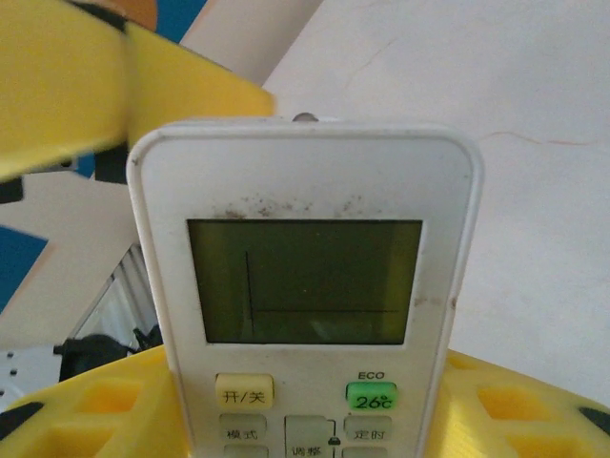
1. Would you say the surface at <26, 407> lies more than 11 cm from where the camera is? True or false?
false
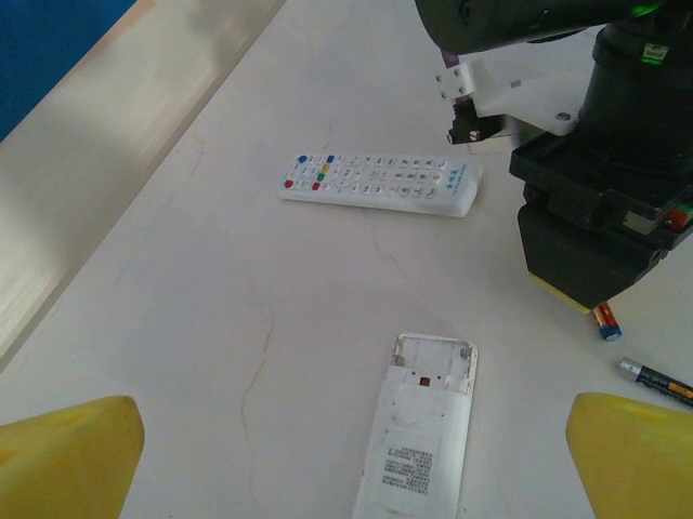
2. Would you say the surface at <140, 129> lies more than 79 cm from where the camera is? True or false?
false
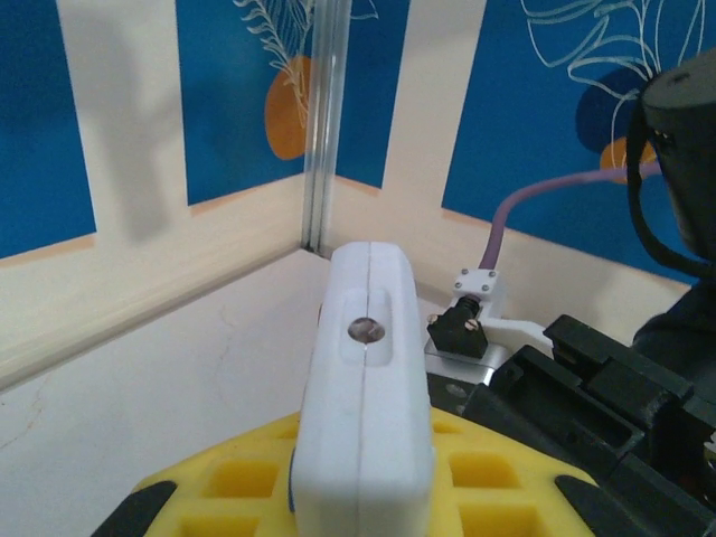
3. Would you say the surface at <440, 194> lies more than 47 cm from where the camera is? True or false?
true
